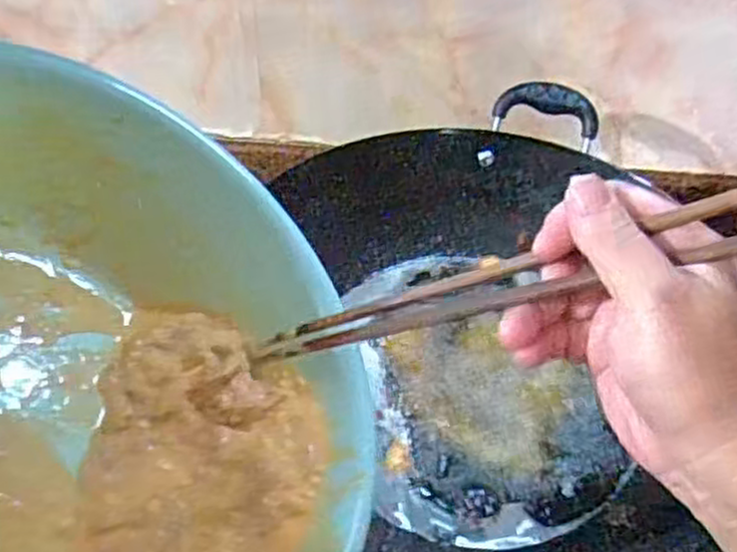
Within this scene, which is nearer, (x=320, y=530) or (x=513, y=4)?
(x=320, y=530)

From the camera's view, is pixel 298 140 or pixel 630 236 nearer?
pixel 630 236

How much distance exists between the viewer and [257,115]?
84.7cm

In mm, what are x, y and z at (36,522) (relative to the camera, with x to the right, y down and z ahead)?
(-155, 115, 352)

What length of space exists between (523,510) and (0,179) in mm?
400

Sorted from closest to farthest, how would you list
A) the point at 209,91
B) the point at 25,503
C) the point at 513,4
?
the point at 25,503
the point at 513,4
the point at 209,91

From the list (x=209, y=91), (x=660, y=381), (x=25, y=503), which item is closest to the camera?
(x=660, y=381)

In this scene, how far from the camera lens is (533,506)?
547 millimetres

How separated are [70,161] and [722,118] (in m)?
0.684

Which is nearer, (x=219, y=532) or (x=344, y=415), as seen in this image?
(x=219, y=532)

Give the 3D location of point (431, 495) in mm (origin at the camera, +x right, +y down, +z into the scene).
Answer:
(44, 157, 548)

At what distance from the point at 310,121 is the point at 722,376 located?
25.34 inches

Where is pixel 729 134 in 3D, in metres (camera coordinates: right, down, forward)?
(0.386, -0.152, 0.837)

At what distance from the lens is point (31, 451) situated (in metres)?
0.370

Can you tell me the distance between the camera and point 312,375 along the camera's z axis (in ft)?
1.404

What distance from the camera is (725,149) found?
851 millimetres

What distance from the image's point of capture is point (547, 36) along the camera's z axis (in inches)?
29.99

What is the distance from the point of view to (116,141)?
0.405m

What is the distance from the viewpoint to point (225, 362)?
428 millimetres

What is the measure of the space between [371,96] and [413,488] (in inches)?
17.00

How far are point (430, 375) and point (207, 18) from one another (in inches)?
16.33

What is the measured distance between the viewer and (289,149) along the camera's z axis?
84.9 centimetres

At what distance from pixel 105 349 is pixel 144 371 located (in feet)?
0.081
